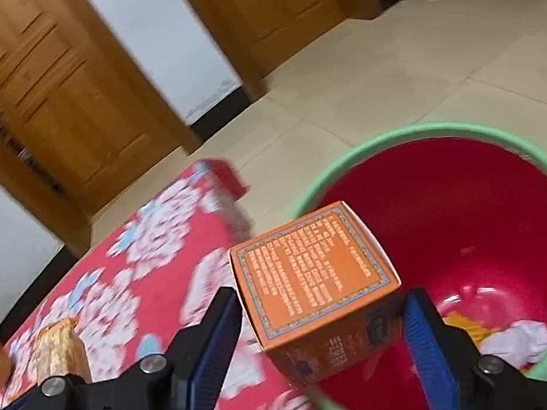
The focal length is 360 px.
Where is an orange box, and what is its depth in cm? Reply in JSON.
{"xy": [319, 283], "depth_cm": 11.3}
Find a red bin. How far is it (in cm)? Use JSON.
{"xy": [471, 241], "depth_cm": 37.1}
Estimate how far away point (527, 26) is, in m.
1.265
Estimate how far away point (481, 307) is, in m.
0.400
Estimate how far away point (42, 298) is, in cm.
167.7
